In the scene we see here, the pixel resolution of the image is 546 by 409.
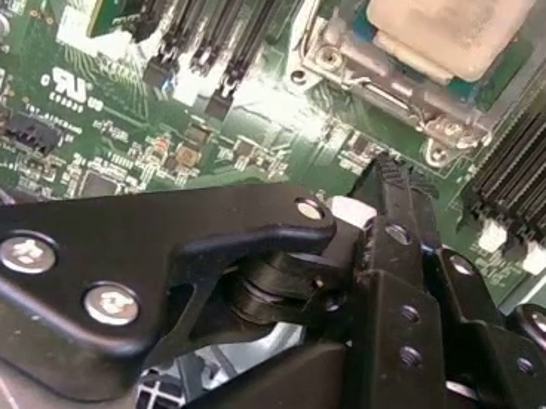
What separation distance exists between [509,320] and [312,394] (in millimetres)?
58

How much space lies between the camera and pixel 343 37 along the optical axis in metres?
0.183

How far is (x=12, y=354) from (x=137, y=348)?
0.014 m

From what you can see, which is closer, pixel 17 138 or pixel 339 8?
pixel 339 8

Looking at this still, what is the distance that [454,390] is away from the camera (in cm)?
8.9

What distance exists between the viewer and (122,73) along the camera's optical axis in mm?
202

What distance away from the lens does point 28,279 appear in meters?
0.070

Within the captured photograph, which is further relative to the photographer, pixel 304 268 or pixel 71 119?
pixel 71 119

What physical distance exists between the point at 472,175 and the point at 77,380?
6.70 inches

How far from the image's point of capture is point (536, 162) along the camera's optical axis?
7.85 inches

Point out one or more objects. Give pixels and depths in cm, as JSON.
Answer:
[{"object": "green motherboard", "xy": [55, 100], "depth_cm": 21.0}, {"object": "cpu cover", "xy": [390, 83], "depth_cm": 18.8}]

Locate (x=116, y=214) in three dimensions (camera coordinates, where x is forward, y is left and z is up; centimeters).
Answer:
(8.8, 2.2, -0.1)

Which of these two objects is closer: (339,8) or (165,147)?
(339,8)

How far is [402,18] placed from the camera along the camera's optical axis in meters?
0.174

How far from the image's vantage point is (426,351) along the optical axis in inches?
3.27

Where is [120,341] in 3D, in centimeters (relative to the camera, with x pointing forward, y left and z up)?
(6.8, 1.7, -1.6)

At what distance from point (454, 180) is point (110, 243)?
0.508 ft

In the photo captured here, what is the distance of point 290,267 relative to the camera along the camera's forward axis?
10.9 cm
